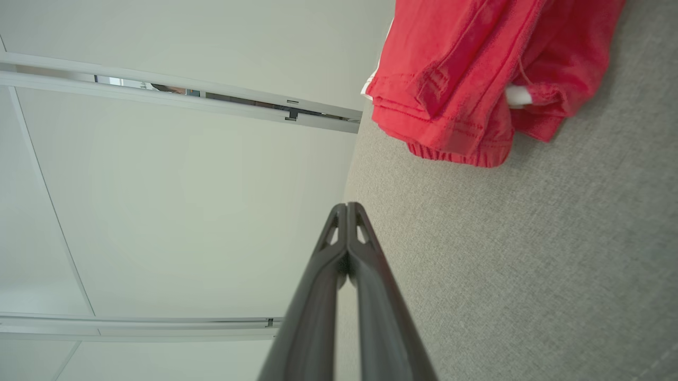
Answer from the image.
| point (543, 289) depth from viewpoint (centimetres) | 14.4 |
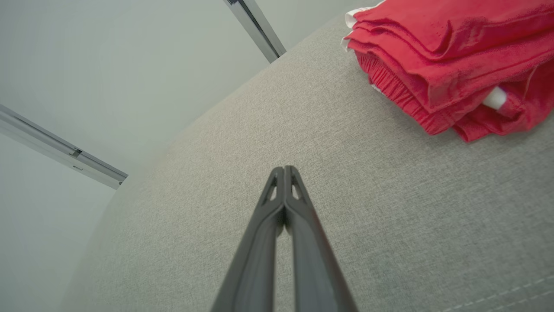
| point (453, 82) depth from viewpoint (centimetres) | 12.0 |
